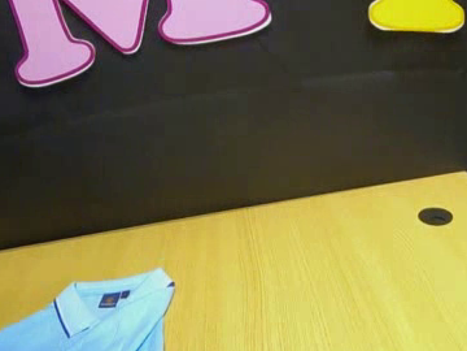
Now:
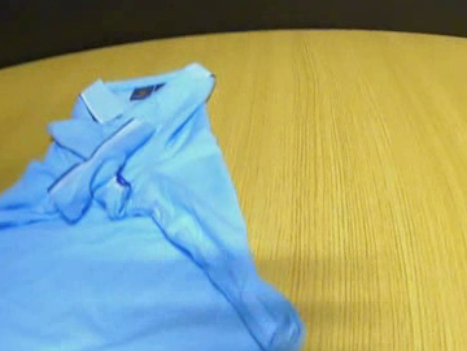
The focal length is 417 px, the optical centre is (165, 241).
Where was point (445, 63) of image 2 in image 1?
[382, 221]
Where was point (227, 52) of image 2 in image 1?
[179, 246]
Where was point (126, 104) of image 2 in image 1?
[93, 314]
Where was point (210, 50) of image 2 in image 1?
[164, 244]
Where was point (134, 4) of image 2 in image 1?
[84, 197]
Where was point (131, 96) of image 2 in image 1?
[99, 304]
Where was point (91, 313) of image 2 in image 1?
out of view
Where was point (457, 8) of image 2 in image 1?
[391, 154]
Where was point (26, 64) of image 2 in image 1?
out of view
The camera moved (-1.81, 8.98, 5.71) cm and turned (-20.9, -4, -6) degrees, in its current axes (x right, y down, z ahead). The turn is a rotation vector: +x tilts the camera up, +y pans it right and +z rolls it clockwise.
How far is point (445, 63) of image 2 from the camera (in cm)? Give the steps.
In image 1: (382, 221)
Lens distortion: too large to triangulate
Depth ~ 42.4 cm
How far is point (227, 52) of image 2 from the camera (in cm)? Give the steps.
In image 1: (179, 246)
Lens distortion: too large to triangulate
Depth ~ 55.0 cm
